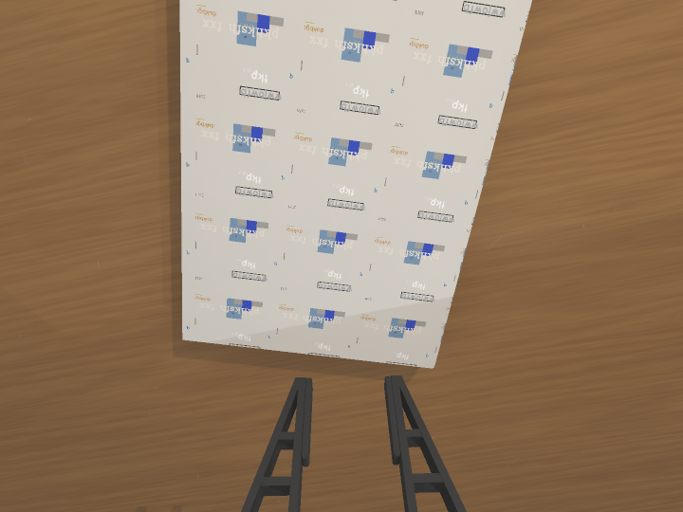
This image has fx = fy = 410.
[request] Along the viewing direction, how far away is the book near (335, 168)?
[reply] 223 mm
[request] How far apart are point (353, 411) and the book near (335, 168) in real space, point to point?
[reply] 185 mm
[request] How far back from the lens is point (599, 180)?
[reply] 242 mm
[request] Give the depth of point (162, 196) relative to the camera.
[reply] 246 mm
